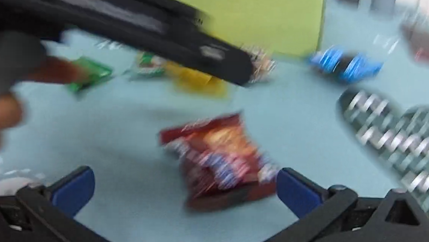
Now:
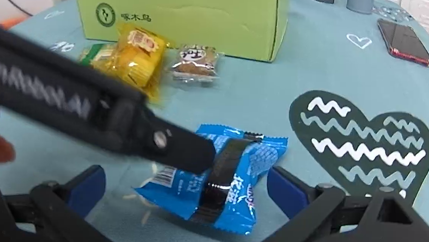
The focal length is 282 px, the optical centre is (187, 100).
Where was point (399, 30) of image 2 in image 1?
[420, 33]
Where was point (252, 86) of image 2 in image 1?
[301, 85]
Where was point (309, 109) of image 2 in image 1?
[351, 107]
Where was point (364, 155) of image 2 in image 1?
[398, 145]
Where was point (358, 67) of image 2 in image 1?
[387, 69]
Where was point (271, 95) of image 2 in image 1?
[318, 93]
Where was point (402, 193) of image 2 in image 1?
out of view
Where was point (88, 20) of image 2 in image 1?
hidden
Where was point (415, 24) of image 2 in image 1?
out of view
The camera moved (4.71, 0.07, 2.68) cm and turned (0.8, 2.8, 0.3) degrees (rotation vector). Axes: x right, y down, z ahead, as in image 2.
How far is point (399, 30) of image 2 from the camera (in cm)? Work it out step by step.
In image 1: (420, 33)
Lens distortion: too large to triangulate
Depth by eye: about 38.0 cm
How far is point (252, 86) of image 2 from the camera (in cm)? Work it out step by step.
In image 1: (301, 85)
Lens distortion: too large to triangulate
Depth by eye: about 27.4 cm
